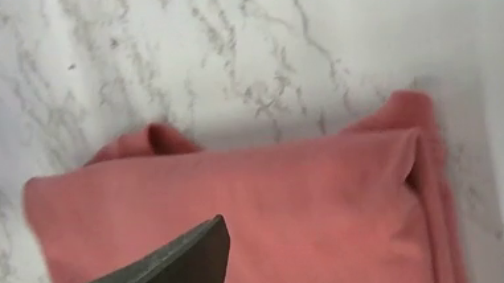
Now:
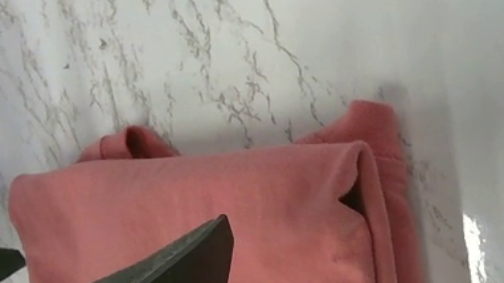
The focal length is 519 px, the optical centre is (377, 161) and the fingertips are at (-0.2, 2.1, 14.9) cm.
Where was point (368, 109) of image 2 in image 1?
[409, 98]
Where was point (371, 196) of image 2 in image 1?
[426, 179]
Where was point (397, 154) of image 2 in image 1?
[437, 139]
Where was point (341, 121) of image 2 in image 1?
[383, 110]
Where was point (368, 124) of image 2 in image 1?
[409, 113]
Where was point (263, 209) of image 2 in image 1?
[318, 194]
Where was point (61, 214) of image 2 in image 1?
[81, 215]
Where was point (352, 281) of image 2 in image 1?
[409, 256]
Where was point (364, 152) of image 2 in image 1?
[420, 138]
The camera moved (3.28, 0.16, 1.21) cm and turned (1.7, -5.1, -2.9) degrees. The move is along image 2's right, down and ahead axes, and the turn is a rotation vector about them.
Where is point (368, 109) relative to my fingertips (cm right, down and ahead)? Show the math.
Same point in image 1: (409, 98)
Lens distortion: small
Corrected for the turn = (409, 98) rotated by (-1.7, 5.1, 2.9) degrees = (458, 116)
Disparity in x = 458 − 368 = 90 px
Pixels from centre = 458 − 377 = 81 px
Depth = (focal length × move right − pixels from centre × move ahead) / disparity = (519 × 3.28 − 81 × 1.21) / 90 = (1702.32 − 98.01) / 90 = 1604.31 / 90 = 17.8 cm
Right of the camera = (x − centre x) × depth / focal length = (368 − 377) × 17.8 / 519 = -0.3 cm
Down from the camera = (y − centre y) × depth / focal length = (109 − 161) × 17.8 / 519 = -1.8 cm
Offset = (right, down, depth) − fingertips = (-0.3, -1.8, 17.8) − (-0.2, 2.1, 14.9) = (-0.1, -3.9, 2.9) cm
Between the fingers? no
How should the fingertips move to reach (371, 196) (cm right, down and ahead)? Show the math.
Same point in image 1: (426, 179)
Lens distortion: small
Corrected for the turn = (426, 179) rotated by (-1.7, 5.1, 2.9) degrees = (472, 198)
Disparity in x = 472 − 371 = 101 px
Pixels from centre = 472 − 377 = 95 px
Depth = (focal length × move right − pixels from centre × move ahead) / disparity = (519 × 3.28 − 95 × 1.21) / 101 = (1702.32 − 114.95) / 101 = 1587.37 / 101 = 15.7 cm
Right of the camera = (x − centre x) × depth / focal length = (371 − 377) × 15.7 / 519 = -0.2 cm
Down from the camera = (y − centre y) × depth / focal length = (196 − 161) × 15.7 / 519 = 1.1 cm
Offset = (right, down, depth) − fingertips = (-0.2, 1.1, 15.7) − (-0.2, 2.1, 14.9) = (0.0, -1.0, 0.8) cm
Between the fingers? maybe
